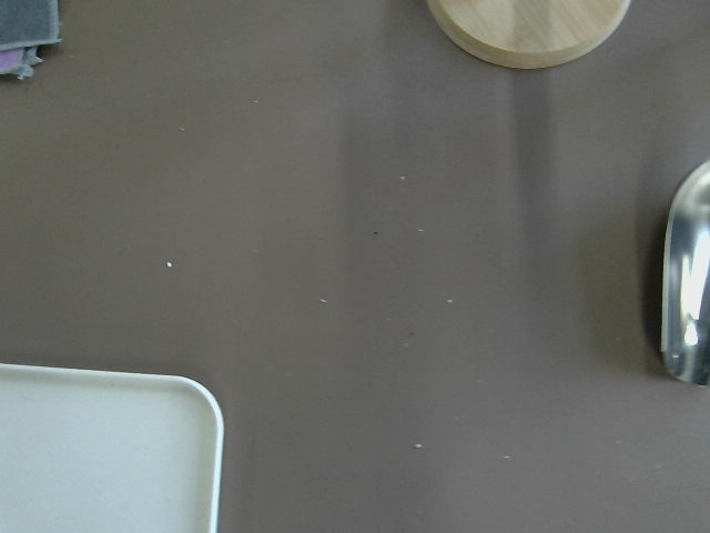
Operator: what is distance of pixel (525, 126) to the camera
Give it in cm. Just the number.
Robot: 36.1
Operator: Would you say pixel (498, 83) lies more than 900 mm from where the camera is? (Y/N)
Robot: N
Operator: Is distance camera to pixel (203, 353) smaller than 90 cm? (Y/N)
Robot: Y
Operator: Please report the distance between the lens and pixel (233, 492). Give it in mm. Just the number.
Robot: 336
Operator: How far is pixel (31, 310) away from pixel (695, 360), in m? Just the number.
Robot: 0.448
